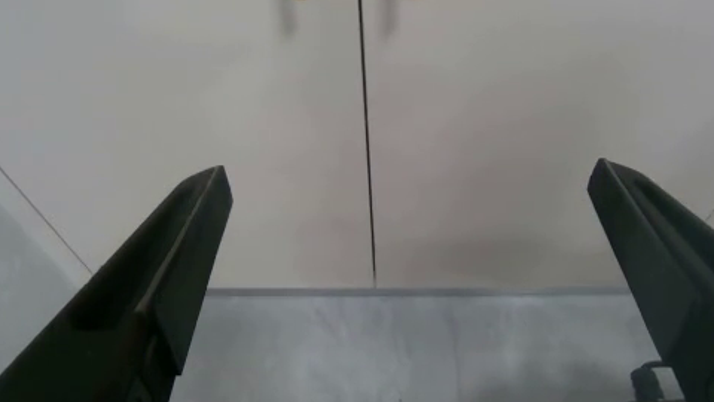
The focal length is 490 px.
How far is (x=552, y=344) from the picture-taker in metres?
0.795

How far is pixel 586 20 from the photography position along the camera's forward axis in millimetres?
387

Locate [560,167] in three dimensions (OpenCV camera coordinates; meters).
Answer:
(0.225, -0.037, 0.523)

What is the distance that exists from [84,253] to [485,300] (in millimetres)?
645

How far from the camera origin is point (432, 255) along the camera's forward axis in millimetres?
665

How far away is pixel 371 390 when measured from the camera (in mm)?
768

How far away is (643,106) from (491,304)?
0.487 meters

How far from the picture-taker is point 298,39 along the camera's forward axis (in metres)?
0.411

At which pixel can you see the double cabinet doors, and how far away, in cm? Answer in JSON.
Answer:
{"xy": [365, 104], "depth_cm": 46.5}

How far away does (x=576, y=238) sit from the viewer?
0.625 m

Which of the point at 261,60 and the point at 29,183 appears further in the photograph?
the point at 29,183

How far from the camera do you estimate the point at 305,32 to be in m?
0.406

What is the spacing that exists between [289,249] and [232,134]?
0.210m

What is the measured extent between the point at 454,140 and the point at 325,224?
205 millimetres

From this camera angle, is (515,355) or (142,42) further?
(515,355)

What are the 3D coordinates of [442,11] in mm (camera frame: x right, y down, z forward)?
(70, -153, 386)

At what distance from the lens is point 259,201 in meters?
0.583

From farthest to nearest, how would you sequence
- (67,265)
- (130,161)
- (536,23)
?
(67,265) → (130,161) → (536,23)
